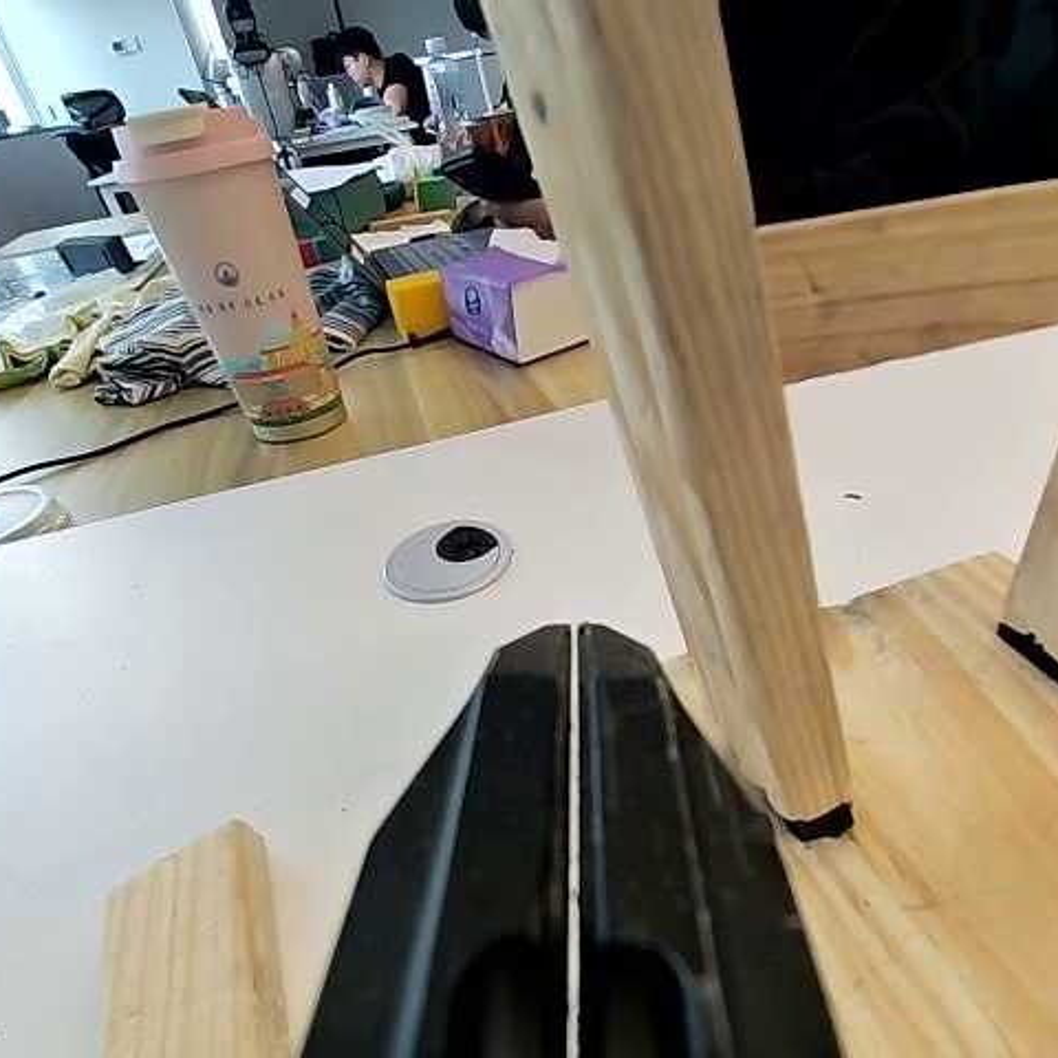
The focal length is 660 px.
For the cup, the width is 7.2 cm.
